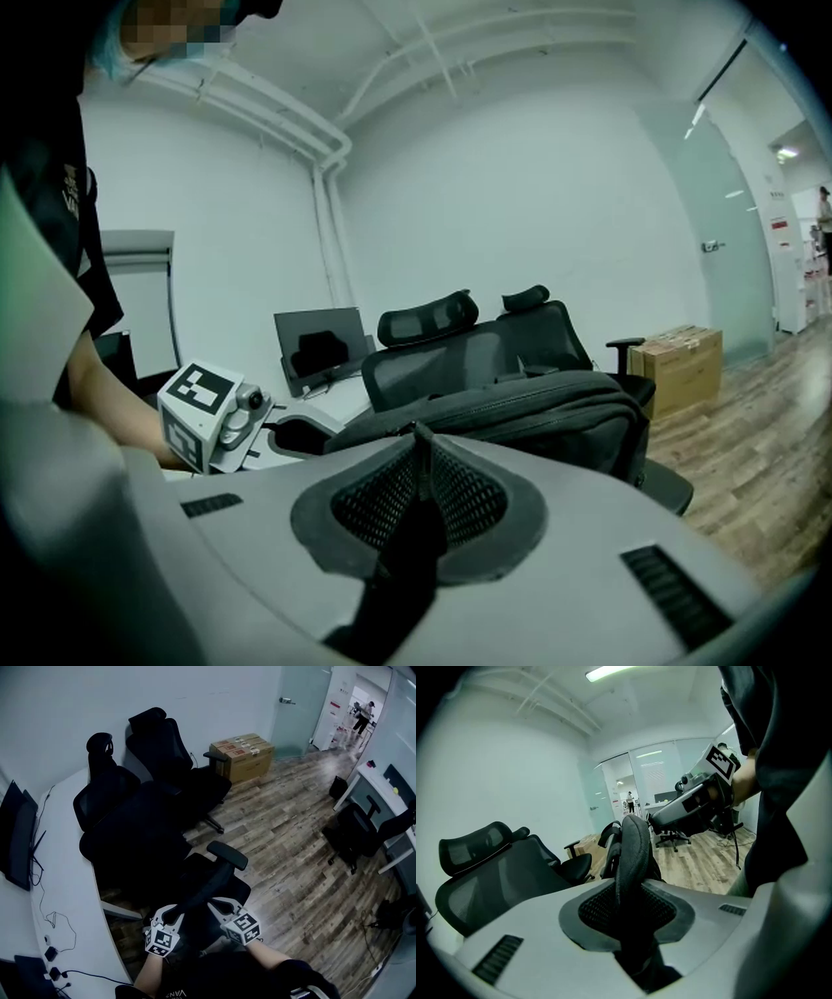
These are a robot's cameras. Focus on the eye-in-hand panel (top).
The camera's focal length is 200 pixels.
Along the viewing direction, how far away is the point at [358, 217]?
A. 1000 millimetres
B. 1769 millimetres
B. 1769 millimetres
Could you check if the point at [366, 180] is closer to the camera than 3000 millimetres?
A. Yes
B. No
A. Yes
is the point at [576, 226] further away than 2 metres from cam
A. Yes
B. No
B. No
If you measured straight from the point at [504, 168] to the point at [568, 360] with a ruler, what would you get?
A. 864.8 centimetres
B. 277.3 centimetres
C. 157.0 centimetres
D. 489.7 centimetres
C. 157.0 centimetres
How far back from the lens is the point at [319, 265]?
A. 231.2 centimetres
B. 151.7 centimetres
B. 151.7 centimetres
